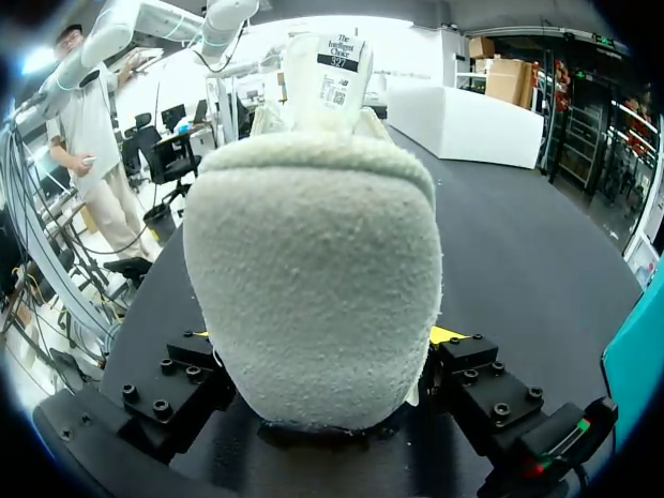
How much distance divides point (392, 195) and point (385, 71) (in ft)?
14.035

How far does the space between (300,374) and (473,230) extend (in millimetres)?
218

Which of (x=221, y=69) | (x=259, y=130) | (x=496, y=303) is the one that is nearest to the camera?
(x=259, y=130)

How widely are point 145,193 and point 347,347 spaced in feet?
11.452

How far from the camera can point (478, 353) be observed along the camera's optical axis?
0.062 meters

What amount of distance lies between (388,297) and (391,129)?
0.662 m

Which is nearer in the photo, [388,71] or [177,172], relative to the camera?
[177,172]

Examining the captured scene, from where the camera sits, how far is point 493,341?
11.1cm

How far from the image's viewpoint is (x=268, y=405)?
58 millimetres

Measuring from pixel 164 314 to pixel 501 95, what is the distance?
3.773m

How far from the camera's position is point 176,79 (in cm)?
242.6

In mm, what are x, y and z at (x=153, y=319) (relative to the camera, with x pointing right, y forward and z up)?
(-145, 136, -58)

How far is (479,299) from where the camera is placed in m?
0.138

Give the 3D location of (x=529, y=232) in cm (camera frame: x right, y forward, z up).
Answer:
(23.3, 19.1, 1.7)

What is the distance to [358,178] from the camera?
43 mm

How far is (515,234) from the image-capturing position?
0.628ft

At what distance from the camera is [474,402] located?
0.147ft

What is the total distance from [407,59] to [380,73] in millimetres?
732

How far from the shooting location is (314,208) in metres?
0.042

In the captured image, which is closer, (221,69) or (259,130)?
(259,130)

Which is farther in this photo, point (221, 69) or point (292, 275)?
point (221, 69)

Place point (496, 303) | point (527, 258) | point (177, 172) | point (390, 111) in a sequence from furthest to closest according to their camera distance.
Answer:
point (177, 172), point (390, 111), point (527, 258), point (496, 303)

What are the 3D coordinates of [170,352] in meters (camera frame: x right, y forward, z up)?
(-0.060, 0.062, -0.039)
